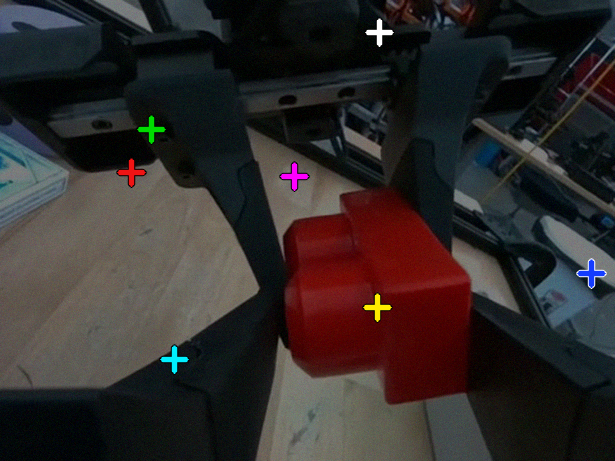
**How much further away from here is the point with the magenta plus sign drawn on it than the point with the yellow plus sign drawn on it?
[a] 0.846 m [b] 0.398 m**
[b]

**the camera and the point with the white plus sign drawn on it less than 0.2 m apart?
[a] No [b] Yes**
[b]

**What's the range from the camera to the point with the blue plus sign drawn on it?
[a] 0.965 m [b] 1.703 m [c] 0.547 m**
[b]

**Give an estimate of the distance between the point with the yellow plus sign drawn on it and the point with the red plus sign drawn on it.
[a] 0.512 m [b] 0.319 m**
[b]

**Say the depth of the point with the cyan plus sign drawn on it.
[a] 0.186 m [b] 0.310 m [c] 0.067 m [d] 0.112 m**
[c]

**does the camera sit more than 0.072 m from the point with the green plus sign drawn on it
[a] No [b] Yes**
[b]

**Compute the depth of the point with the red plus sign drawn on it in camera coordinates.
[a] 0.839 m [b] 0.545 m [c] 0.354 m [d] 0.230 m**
[c]

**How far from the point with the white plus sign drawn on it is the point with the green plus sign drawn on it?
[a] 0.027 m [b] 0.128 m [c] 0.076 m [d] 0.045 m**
[c]

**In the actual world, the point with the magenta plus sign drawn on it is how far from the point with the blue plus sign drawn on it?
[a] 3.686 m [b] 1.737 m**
[b]

